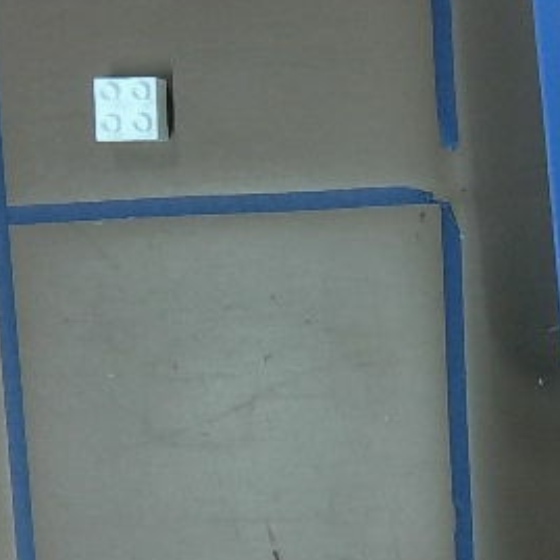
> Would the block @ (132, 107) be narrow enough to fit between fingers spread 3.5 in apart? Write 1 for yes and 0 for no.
1
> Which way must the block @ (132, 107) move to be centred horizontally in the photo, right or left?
right
